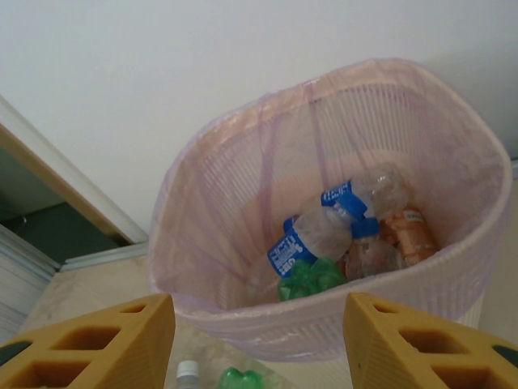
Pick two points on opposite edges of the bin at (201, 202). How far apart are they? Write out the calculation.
Physical span: about 23.1 cm
Edges: (150, 278), (507, 156)
Span in pixels = sqrt((507 - 150)^2 + (278 - 156)^2) = 377 px
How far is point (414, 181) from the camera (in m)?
0.358
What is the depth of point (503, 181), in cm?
16.2
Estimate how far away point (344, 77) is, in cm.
32.4
